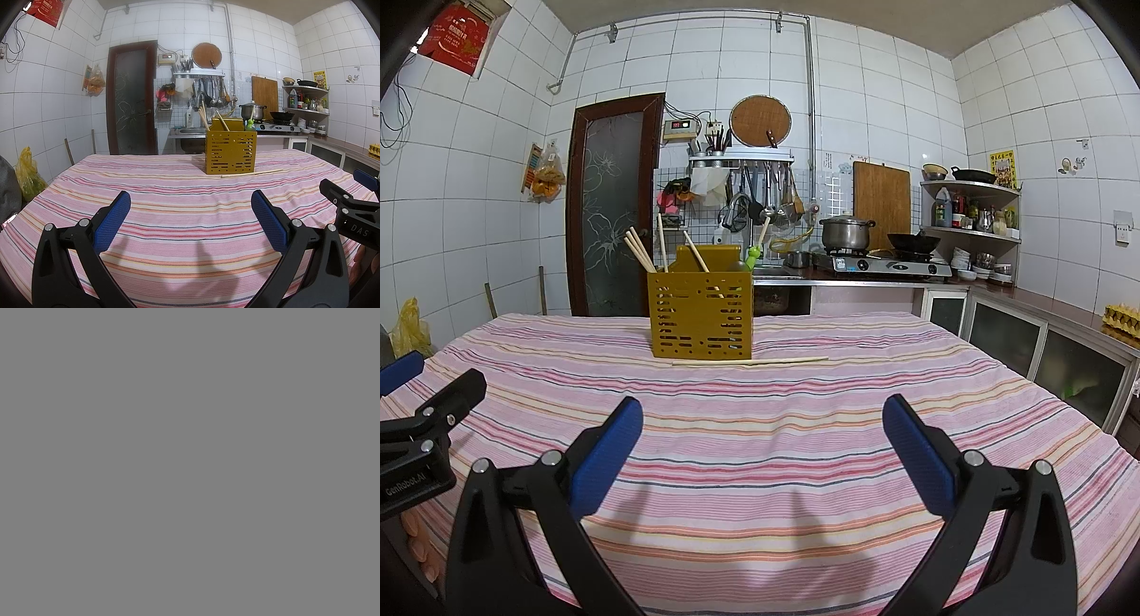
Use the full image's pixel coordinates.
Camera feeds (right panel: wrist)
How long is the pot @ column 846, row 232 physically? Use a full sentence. Along its longest axis, the pot @ column 846, row 232 measures 0.231 m.
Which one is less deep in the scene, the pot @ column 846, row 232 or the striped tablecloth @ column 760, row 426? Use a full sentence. Between the striped tablecloth @ column 760, row 426 and the pot @ column 846, row 232, the nearer to the camera turns out to be the striped tablecloth.
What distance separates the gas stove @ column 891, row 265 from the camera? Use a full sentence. From the lens, the gas stove @ column 891, row 265 is about 1.290 m away.
